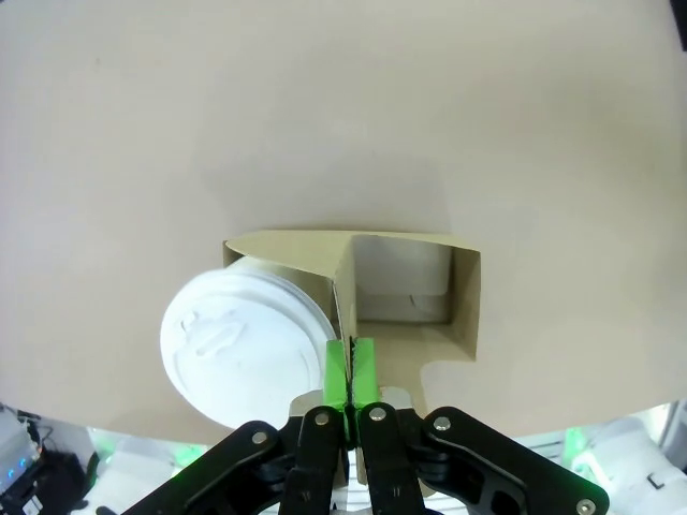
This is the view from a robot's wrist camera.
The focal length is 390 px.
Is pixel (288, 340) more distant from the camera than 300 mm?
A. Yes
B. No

B

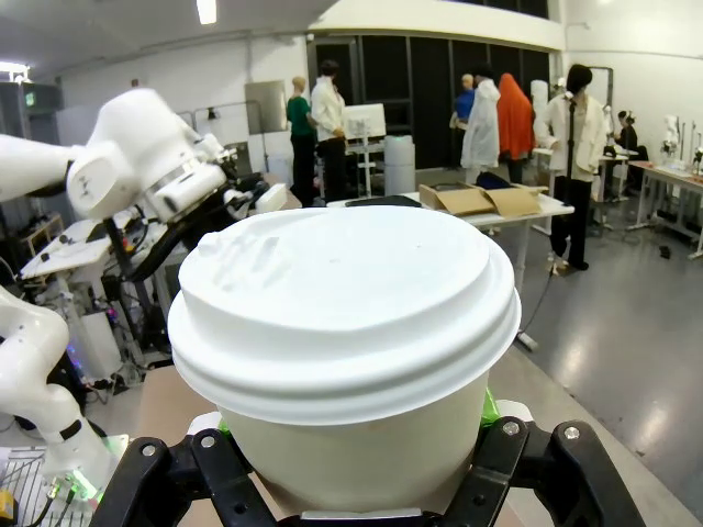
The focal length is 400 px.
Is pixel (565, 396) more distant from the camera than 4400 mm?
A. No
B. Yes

A

